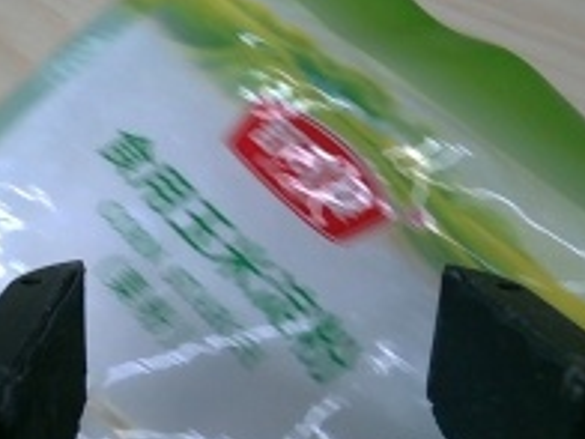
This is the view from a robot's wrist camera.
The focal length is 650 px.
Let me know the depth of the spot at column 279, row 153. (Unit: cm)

approx. 14.6 cm

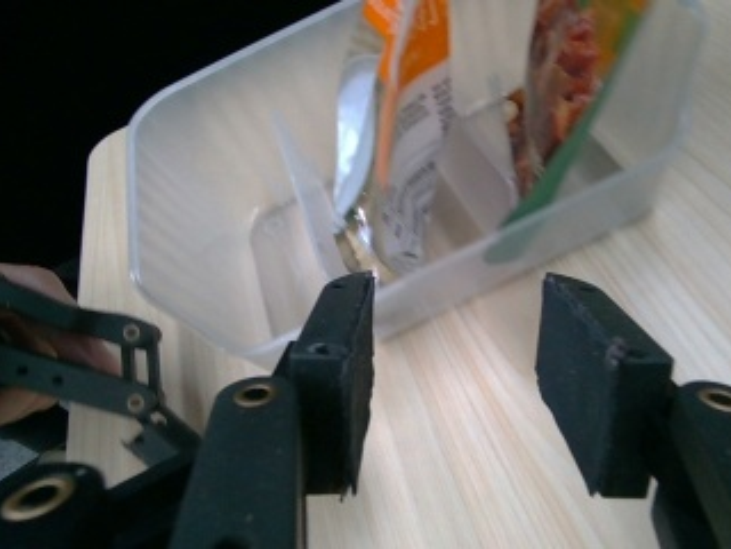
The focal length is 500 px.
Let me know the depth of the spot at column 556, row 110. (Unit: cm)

approx. 19.3 cm

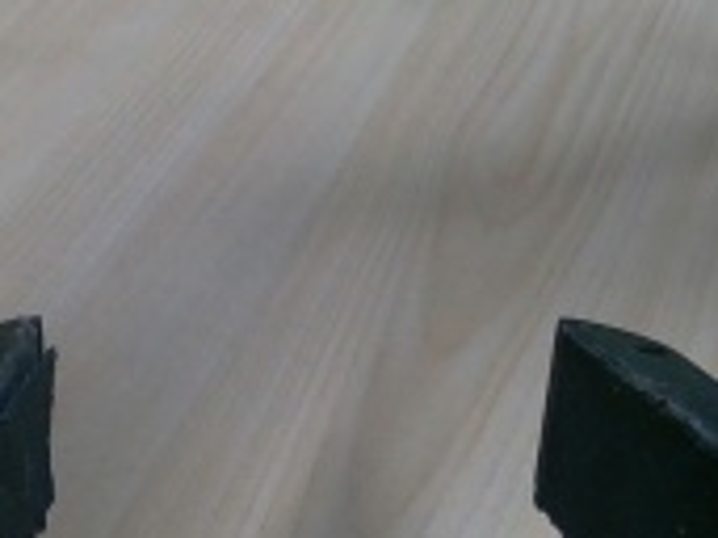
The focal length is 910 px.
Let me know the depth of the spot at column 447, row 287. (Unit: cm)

approx. 19.5 cm

